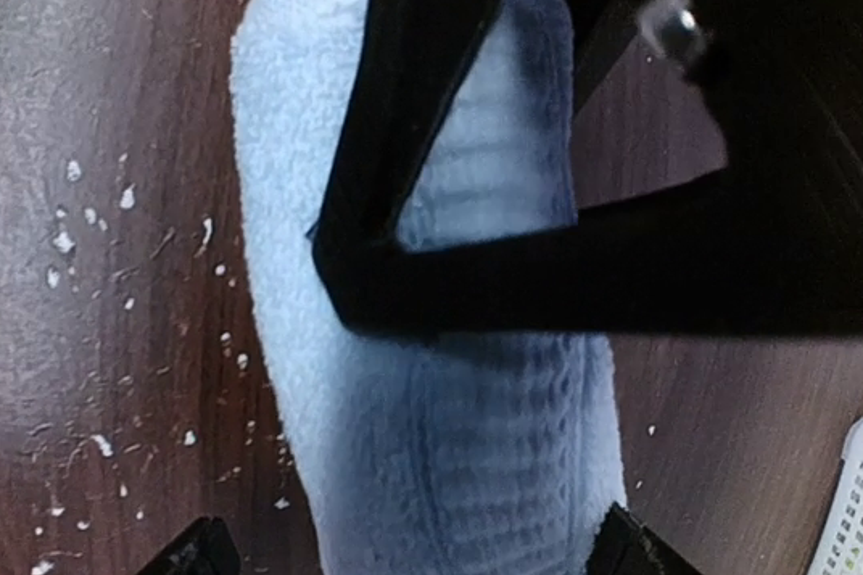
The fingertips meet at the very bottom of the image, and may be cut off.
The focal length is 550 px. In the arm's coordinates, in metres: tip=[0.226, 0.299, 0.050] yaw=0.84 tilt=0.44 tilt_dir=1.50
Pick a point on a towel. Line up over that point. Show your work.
Towel: pixel (456, 458)
Where the gripper would land: (414, 550)
Error right in the image: about 0.002 m
Error up in the image: about 0.028 m
Image right, in the arm's axes = (cos(yaw), sin(yaw)) = (cos(0.84), sin(0.84)) = (0.667, 0.745)
Image up, in the arm's axes = (-sin(yaw), cos(yaw)) = (-0.745, 0.667)
Move = error right * image right + error up * image up = 0.002 * (0.667, 0.745) + 0.028 * (-0.745, 0.667) = (-0.020, 0.020) m
Goal = tip + move = (0.226, 0.299) + (-0.020, 0.020) = (0.206, 0.319) m
Distance to move = sqrt((-0.020)^2 + 0.020^2) = 0.028 m
Lined up to begin with (within 0.02 m)? 0.028 >= 0.02, so no
